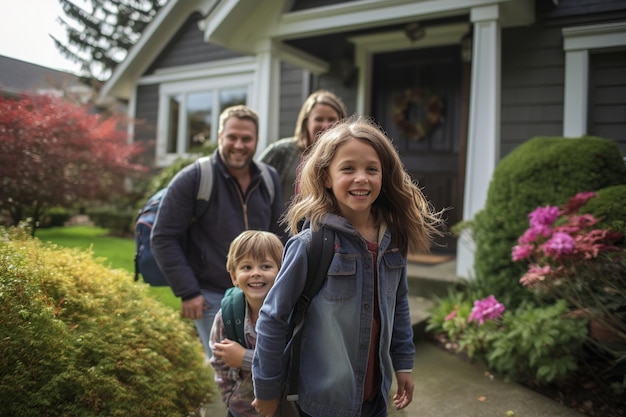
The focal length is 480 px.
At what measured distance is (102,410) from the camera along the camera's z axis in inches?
82.3

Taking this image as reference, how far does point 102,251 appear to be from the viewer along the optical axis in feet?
18.3

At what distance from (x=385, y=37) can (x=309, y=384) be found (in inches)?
240

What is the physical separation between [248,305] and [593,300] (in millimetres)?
2422

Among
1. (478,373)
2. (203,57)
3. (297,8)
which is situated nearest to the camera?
(478,373)

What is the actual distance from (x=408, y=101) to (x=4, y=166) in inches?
201

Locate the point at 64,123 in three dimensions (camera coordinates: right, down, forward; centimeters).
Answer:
(-227, -78, 441)

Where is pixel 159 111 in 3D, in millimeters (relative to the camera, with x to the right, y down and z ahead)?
(-3296, -2083, 10359)

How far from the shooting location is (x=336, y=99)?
311 cm

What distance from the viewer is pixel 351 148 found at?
1.63 m

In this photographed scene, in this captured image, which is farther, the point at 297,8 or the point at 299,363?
the point at 297,8

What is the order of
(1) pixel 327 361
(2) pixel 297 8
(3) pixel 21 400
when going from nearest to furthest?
(1) pixel 327 361
(3) pixel 21 400
(2) pixel 297 8

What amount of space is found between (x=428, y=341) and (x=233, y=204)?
241cm

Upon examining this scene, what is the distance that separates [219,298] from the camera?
254cm

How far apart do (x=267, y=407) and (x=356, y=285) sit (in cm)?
49

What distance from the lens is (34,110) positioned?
364cm

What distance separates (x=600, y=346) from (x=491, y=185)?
182 cm

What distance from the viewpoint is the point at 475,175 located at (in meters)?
4.84

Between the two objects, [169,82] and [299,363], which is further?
[169,82]

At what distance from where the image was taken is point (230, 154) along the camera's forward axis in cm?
260

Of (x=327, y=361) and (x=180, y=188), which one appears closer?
(x=327, y=361)

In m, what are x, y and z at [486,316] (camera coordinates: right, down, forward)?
(1.29, 0.80, 3.60)

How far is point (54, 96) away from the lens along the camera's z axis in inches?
172
